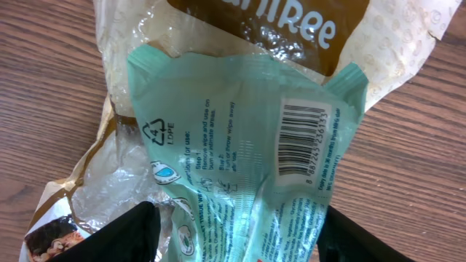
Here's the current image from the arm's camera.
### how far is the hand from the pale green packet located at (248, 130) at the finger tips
38 millimeters.

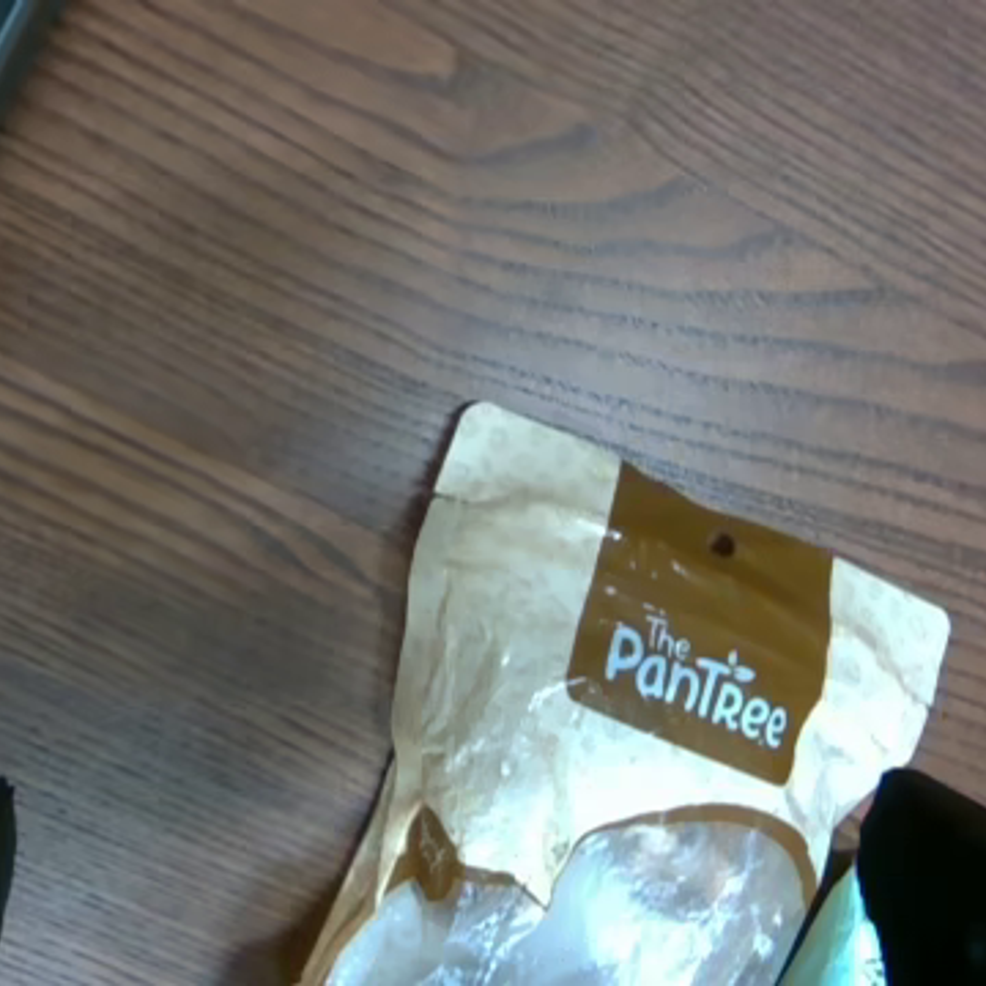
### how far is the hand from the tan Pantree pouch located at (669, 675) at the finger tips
134 millimeters.

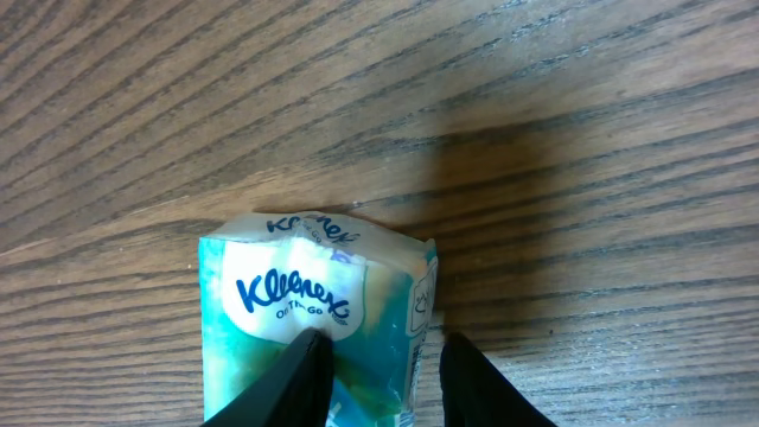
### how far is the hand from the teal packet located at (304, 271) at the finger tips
29 millimeters.

